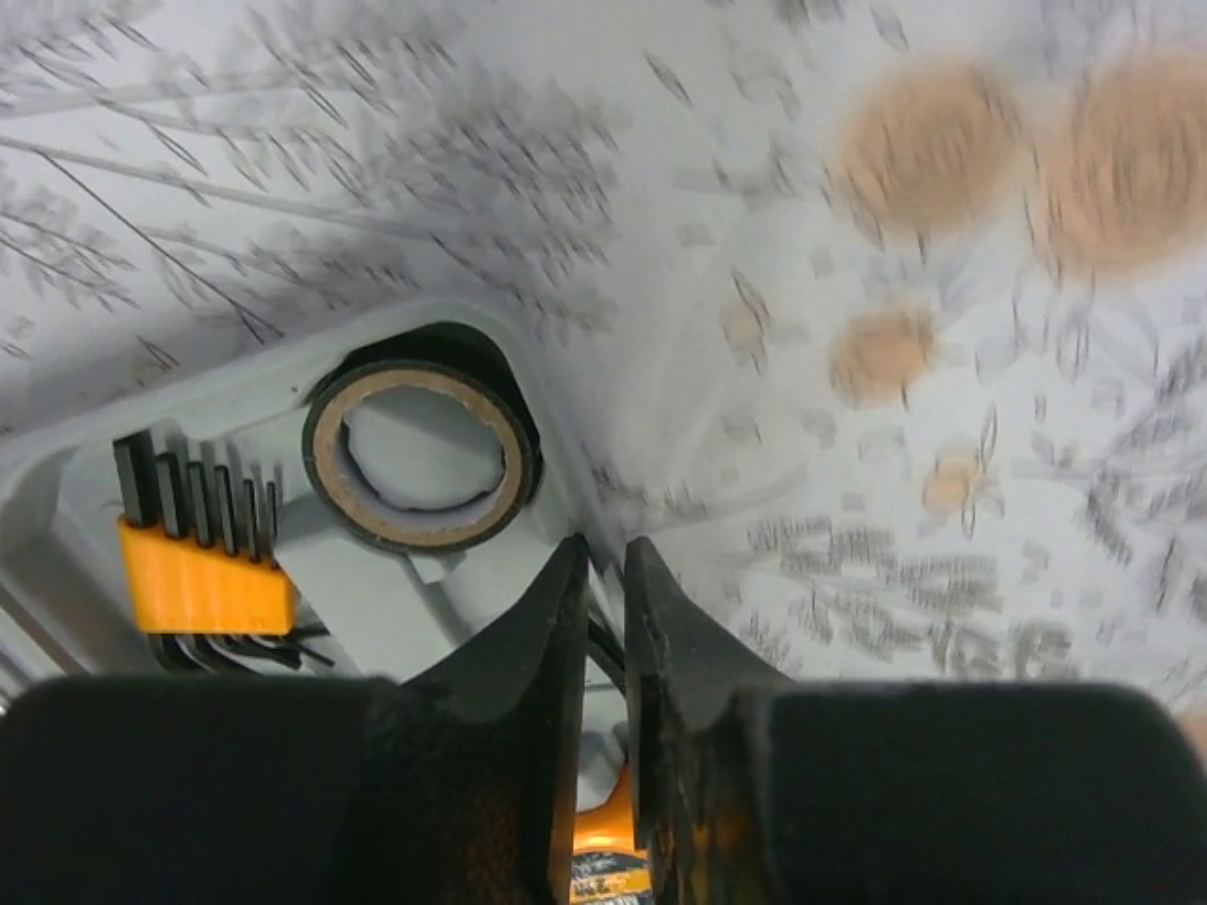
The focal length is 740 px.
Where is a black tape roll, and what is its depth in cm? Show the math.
Location: (446, 359)
Endpoints: (316, 491), (523, 400)
Size in the image = sqrt((523 - 316)**2 + (491 - 400)**2) = 226 px
True size ~ 4.3 cm
Depth = focal length * true size / size in the image = 740 * 4.3 / 226 = 14.1 cm
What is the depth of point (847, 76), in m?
0.12
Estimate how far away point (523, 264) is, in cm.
13.7
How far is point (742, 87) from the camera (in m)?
0.12
